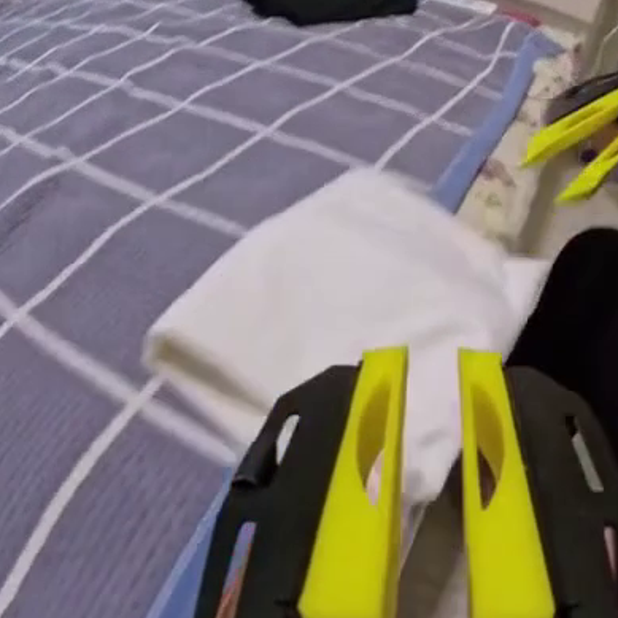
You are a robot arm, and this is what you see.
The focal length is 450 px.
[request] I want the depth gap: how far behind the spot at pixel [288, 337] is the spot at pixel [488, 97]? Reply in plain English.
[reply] The extra depth of the spot at pixel [488, 97] over the spot at pixel [288, 337] is 41.7 centimeters.
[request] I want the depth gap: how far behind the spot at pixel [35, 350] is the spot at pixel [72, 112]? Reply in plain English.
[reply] The extra depth of the spot at pixel [72, 112] over the spot at pixel [35, 350] is 31.3 centimeters.
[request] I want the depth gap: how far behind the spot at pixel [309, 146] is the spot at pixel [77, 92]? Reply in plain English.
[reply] The extra depth of the spot at pixel [77, 92] over the spot at pixel [309, 146] is 12.7 centimeters.
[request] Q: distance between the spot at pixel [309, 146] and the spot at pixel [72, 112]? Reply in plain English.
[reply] The spot at pixel [309, 146] and the spot at pixel [72, 112] are 44.4 centimeters apart.
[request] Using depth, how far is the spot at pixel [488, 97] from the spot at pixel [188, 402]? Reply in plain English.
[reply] The estimated distance from the spot at pixel [188, 402] to the spot at pixel [488, 97] is 80.1 centimeters.
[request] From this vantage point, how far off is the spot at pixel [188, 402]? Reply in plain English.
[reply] In this image, the depth of the spot at pixel [188, 402] is roughly 36.7 centimeters.
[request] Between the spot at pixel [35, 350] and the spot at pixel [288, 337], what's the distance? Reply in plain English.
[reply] The estimated distance from the spot at pixel [288, 337] to the spot at pixel [35, 350] is 25.2 centimeters.
